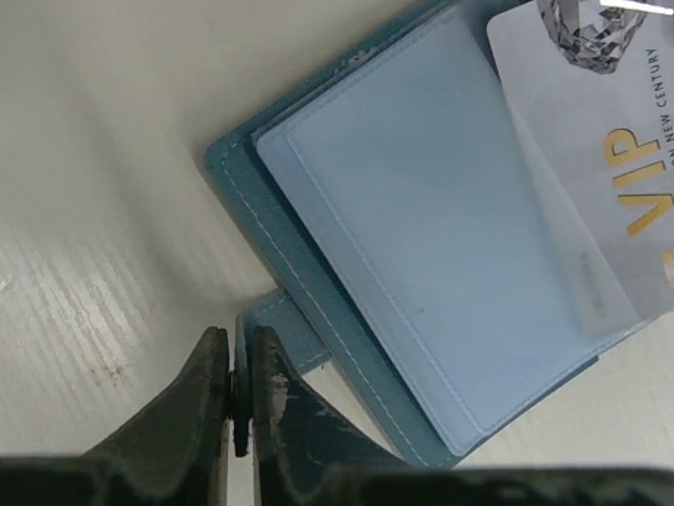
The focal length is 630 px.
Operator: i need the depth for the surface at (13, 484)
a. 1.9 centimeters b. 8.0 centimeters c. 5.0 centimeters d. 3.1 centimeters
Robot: d
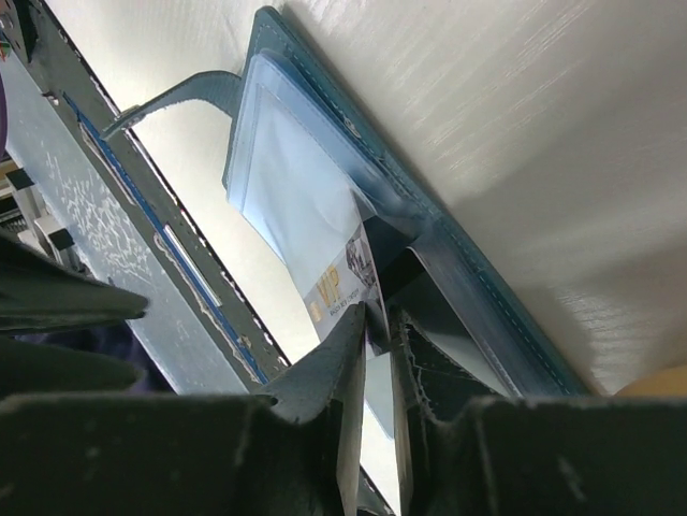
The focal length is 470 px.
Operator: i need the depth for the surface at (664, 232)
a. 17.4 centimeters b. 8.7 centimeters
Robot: b
